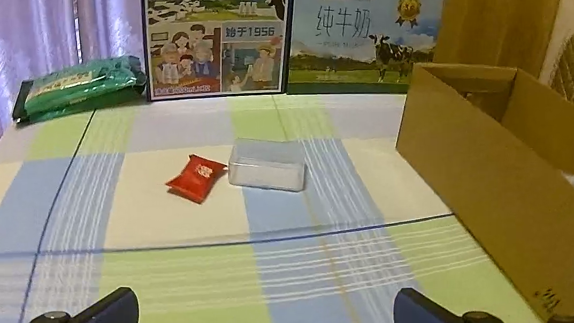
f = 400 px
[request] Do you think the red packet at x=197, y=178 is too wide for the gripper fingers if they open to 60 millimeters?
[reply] No.
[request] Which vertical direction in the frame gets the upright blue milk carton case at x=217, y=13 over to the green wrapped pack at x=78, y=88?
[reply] down
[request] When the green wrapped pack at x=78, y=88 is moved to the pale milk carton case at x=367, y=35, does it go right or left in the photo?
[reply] right
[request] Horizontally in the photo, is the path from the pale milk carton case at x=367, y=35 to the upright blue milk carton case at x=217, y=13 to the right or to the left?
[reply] left
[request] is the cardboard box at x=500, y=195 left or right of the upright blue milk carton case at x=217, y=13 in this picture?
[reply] right
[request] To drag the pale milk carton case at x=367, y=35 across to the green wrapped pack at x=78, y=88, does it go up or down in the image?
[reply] down
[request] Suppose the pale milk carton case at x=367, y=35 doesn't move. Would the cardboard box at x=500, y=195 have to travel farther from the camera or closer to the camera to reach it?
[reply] farther
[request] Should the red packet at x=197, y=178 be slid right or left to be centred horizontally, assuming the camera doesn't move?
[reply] right
